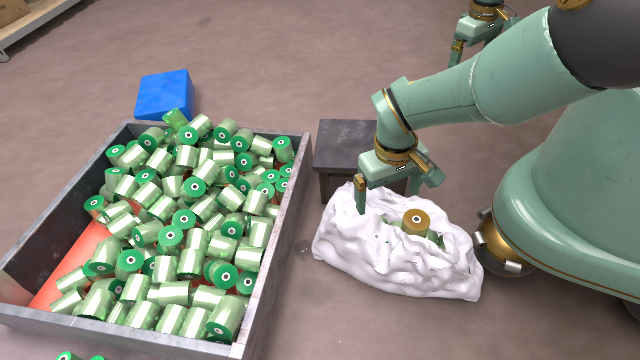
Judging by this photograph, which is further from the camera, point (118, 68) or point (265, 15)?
point (265, 15)

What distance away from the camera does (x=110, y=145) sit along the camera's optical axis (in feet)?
3.684

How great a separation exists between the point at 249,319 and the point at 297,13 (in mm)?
1882

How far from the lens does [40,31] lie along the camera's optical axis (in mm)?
2119

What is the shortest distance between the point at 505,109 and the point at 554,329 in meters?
0.766

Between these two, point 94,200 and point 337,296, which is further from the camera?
point 94,200

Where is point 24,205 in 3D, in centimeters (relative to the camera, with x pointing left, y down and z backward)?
(101.1, 8.7, -115.5)

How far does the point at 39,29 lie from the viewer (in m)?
2.141

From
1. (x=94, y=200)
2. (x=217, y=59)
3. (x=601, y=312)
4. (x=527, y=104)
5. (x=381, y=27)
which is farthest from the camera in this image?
(x=381, y=27)

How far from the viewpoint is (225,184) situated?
1.034 m

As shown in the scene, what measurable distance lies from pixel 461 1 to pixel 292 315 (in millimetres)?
2057

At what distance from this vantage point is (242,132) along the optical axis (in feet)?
3.525

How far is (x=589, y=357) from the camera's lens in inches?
29.53

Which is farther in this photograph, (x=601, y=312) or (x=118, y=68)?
(x=118, y=68)

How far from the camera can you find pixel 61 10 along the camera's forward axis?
7.047ft

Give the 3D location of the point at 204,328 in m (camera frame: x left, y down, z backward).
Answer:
(0.248, 0.318, -0.724)

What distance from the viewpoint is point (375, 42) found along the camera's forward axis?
176.0cm

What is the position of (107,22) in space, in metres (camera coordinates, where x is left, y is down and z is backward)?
(1.352, -1.002, -2.148)

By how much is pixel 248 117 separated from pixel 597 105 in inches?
44.78

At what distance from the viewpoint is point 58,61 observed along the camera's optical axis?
183.7cm

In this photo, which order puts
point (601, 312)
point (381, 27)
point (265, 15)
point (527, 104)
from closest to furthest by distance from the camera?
point (527, 104), point (601, 312), point (381, 27), point (265, 15)

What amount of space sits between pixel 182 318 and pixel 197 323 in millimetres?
50

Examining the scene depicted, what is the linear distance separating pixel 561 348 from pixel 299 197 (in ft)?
2.425
